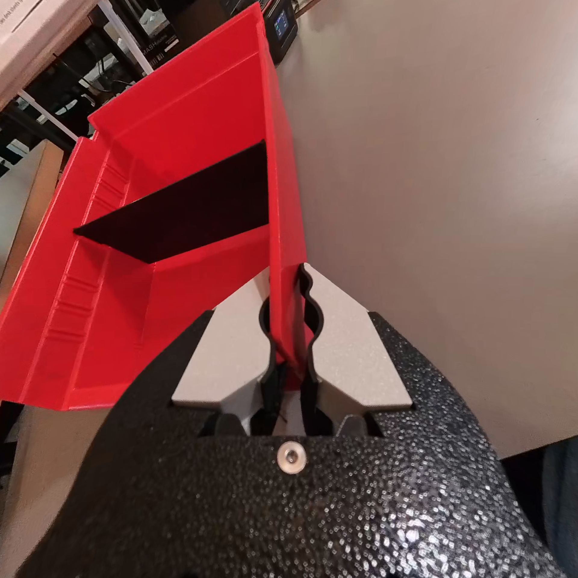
Depth comparison of point (x=57, y=362) and point (x=147, y=279): the farther is point (x=147, y=279).
The actual distance between point (x=147, y=279) and point (x=554, y=221) is close to 34.6 cm.
In camera coordinates, point (x=208, y=256) has a depth of 25.5 cm.
The distance separating point (x=194, y=291) and point (x=198, y=377) is roughly 19.1 cm.
